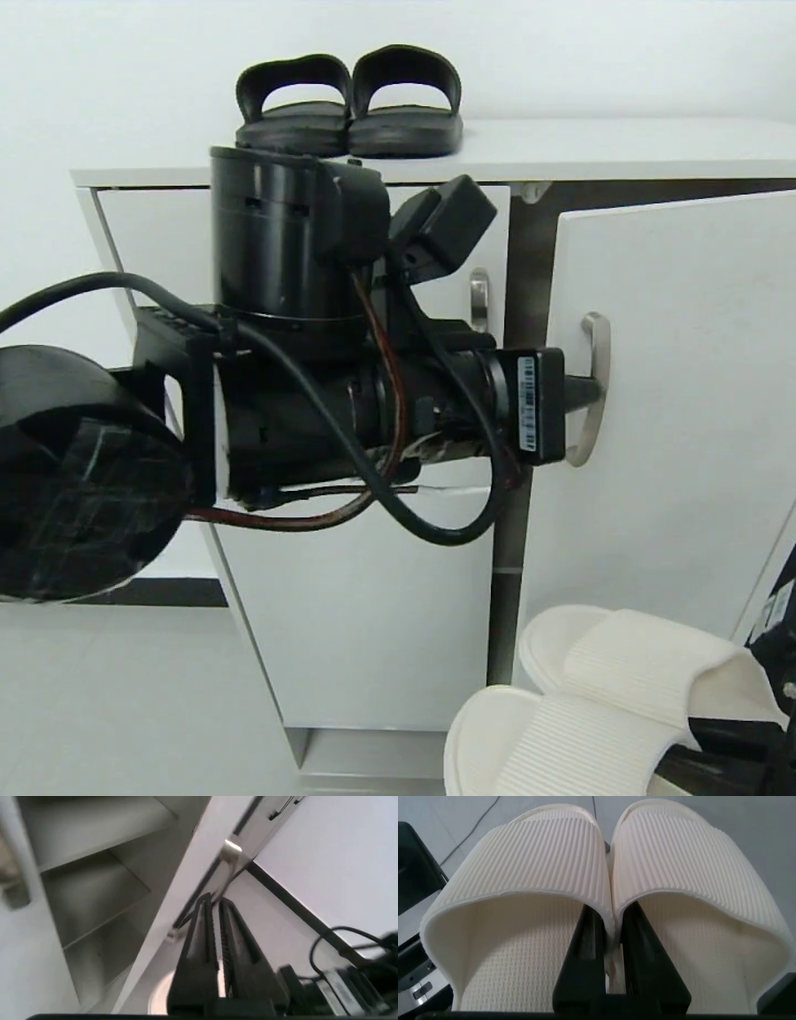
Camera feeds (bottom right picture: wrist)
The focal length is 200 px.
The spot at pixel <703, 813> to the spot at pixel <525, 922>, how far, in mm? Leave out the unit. 392
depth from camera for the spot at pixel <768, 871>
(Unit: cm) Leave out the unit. 30.6
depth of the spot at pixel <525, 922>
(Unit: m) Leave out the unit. 0.128
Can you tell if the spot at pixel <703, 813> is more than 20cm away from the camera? Yes.
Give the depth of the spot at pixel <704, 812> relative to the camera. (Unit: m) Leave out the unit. 0.371
